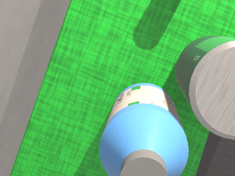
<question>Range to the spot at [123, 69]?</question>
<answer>about 13.4 inches</answer>
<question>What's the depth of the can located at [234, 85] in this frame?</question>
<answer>about 8.9 inches</answer>
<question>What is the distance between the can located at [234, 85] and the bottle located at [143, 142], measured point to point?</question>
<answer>about 3.0 inches</answer>
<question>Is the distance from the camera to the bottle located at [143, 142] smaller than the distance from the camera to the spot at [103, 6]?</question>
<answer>yes</answer>
